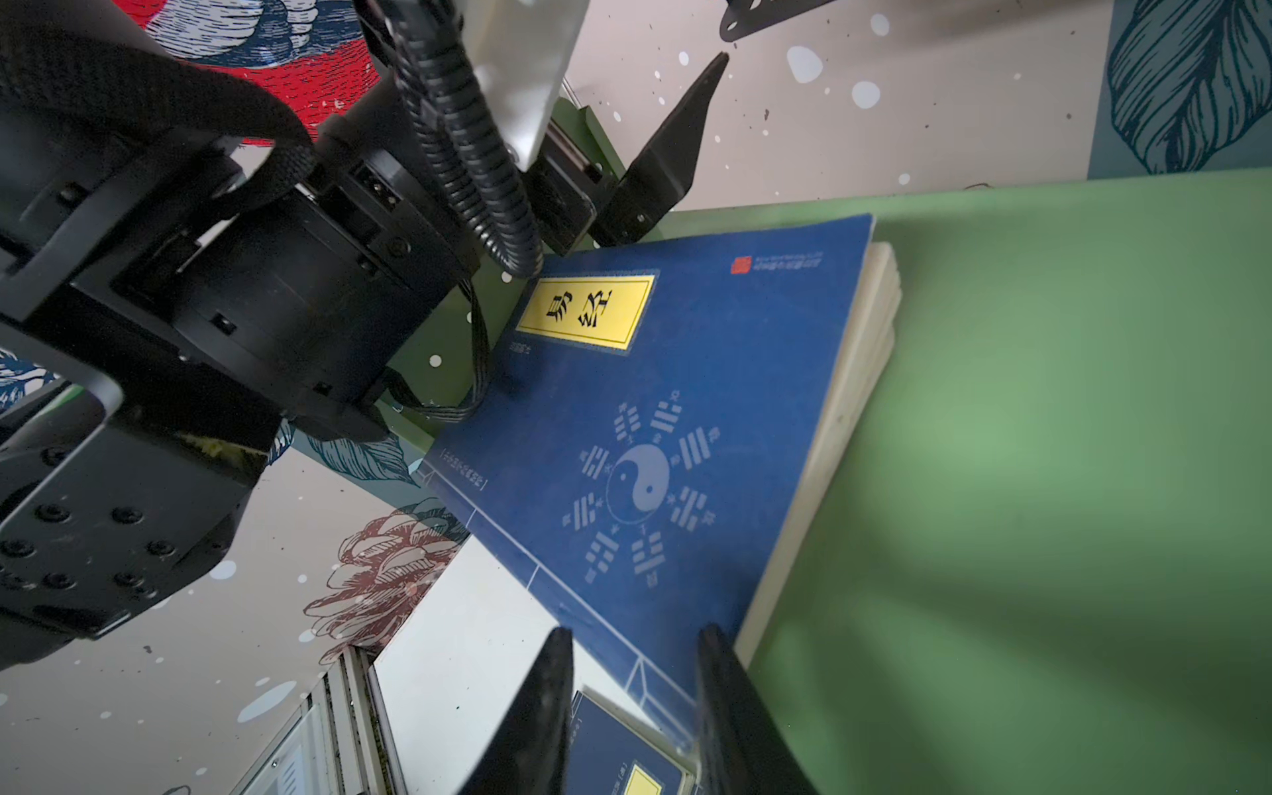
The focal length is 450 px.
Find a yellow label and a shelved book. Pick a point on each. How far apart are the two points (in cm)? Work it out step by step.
Yellow label: pixel (589, 310), depth ≈ 19.9 cm
Shelved book: pixel (638, 468), depth ≈ 14.4 cm
Difference in the image plane ≈ 6.0 cm
Depth difference = 19.9 − 14.4 = 5.5 cm
Distance = √(difference in the image plane² + depth difference²) = √(6.0² + 5.5²) = 8.1 cm
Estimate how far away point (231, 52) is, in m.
0.442
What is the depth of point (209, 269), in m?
0.125
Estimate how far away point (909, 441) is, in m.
0.127
